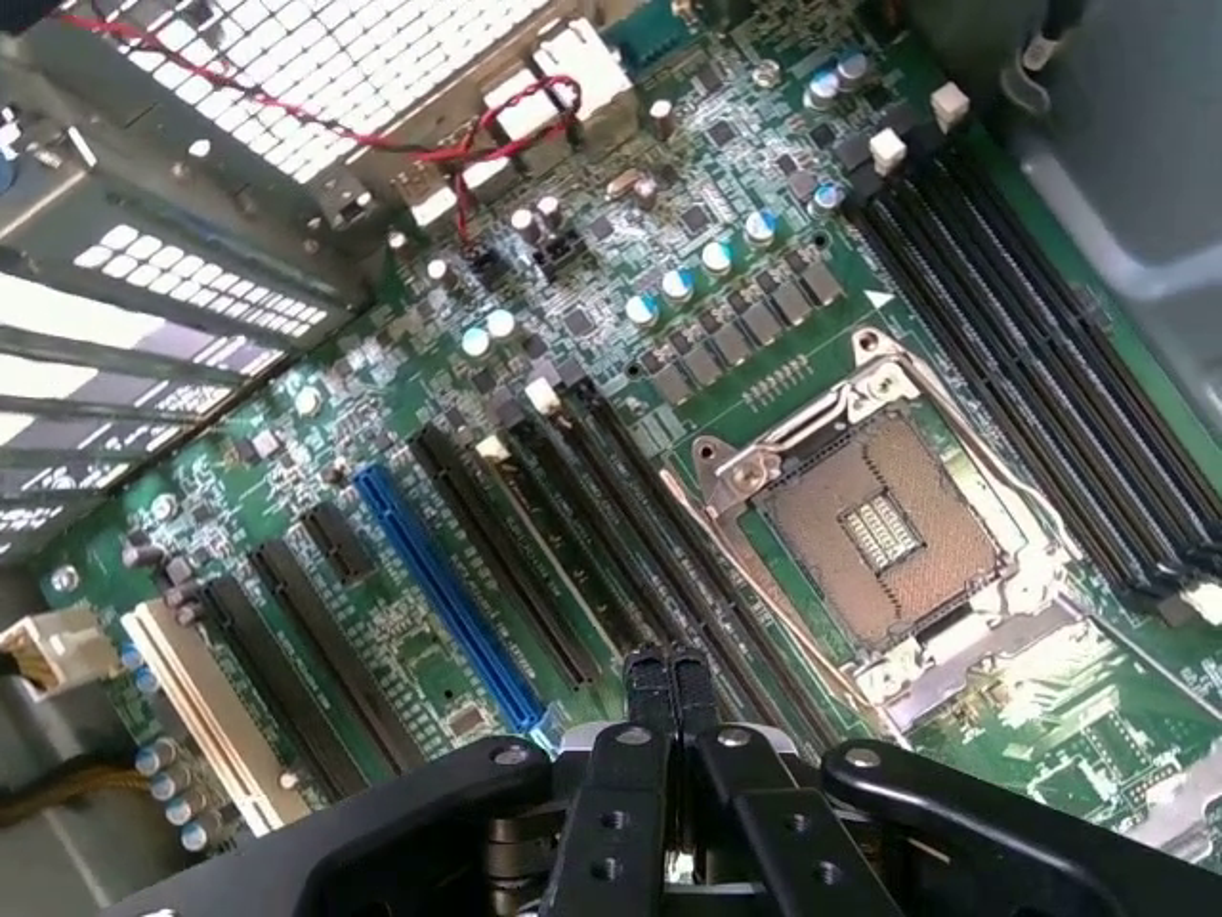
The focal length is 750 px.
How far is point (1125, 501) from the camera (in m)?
0.206
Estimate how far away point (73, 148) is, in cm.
12.4
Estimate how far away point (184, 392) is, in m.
0.213
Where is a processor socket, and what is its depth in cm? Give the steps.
Pixel: (884, 528)
Edges: (793, 413), (985, 655)
Span in pixels = √((985 - 793)² + (655 - 413)²) = 309 px
True span ≈ 8.5 cm
Depth = focal length × true span / span in pixels = 750 × 8.5 / 309 = 20.6 cm
